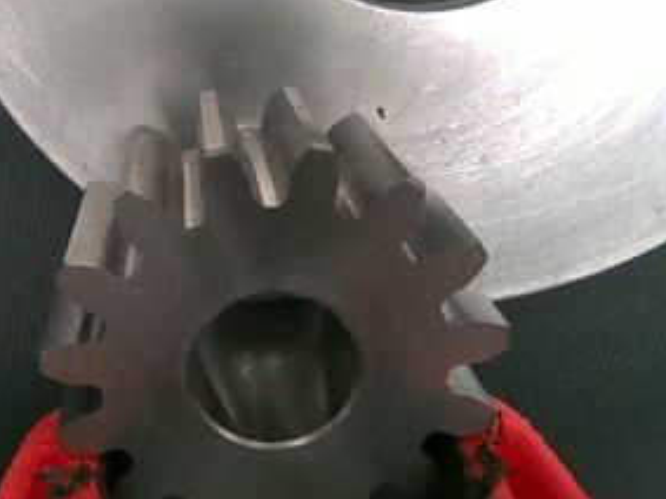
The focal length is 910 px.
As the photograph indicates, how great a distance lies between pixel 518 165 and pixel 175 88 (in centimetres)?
4.8

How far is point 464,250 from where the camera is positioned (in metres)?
0.079

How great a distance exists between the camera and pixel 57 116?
0.118 m

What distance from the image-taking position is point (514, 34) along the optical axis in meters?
0.123

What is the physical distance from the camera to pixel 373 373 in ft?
0.269

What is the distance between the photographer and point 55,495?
0.079m

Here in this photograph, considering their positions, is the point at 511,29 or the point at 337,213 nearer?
the point at 337,213

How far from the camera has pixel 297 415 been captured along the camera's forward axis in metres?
0.086

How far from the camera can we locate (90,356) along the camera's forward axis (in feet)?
0.255

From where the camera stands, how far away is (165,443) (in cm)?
8.2

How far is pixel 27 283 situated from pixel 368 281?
0.072m

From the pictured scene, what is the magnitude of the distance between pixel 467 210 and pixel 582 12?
0.030m

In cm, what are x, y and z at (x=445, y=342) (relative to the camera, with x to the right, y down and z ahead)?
(1.0, 0.8, 8.2)

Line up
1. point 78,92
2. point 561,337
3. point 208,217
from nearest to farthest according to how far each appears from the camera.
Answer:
point 208,217, point 78,92, point 561,337

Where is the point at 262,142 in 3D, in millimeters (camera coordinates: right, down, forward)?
(-8, -12, 98)

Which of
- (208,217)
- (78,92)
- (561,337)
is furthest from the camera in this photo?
(561,337)

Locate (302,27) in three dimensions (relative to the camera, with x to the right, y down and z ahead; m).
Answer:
(-0.004, -0.029, 0.118)

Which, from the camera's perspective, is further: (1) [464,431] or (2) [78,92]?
(2) [78,92]

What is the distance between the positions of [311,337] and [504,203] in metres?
0.052

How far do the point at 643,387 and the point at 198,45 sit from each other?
87 mm

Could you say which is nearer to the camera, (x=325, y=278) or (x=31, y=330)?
(x=325, y=278)

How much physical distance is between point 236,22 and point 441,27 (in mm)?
27

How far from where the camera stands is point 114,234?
0.081 m
